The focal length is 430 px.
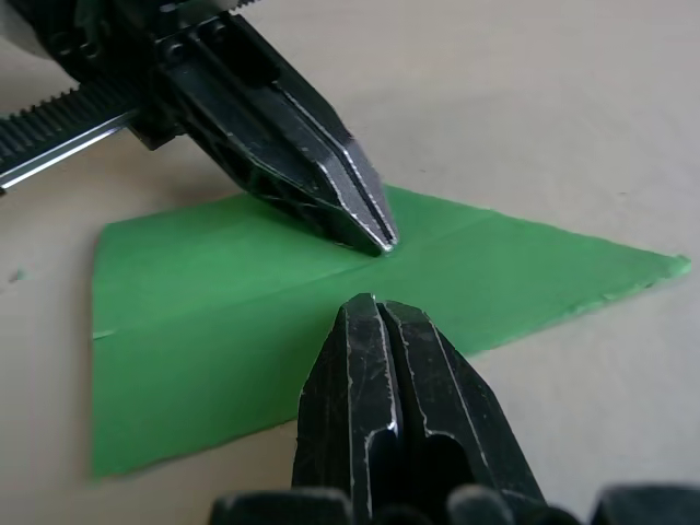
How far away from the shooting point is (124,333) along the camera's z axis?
106mm

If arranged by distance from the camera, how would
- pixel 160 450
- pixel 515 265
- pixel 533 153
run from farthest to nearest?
pixel 533 153
pixel 515 265
pixel 160 450

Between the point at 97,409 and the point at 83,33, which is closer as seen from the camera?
the point at 97,409

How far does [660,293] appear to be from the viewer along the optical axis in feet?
0.34

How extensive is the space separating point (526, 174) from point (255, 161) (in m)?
0.08

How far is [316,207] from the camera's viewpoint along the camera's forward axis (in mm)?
112

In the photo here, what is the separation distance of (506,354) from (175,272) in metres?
0.09

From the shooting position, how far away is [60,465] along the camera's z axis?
3.50 inches

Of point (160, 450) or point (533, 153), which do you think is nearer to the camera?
point (160, 450)

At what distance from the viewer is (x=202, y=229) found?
127 mm

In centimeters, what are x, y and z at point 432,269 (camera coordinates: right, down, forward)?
(2.2, 0.3, 11.4)

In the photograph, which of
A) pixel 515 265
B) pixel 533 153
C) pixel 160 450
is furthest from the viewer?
pixel 533 153

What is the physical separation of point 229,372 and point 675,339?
103 mm

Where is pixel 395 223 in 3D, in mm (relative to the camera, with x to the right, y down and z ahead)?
(13, -10, 125)

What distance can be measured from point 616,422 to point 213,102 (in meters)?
0.12

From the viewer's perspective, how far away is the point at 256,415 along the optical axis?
9.2 cm

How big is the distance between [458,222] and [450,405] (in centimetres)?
7.0

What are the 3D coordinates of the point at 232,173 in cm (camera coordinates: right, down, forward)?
(-3.2, -2.4, 11.8)

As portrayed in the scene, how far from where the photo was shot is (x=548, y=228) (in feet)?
0.39

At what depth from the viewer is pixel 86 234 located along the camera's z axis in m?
0.13

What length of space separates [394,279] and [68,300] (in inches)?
3.49

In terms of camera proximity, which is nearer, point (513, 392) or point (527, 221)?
point (513, 392)

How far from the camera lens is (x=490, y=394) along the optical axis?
0.222 ft
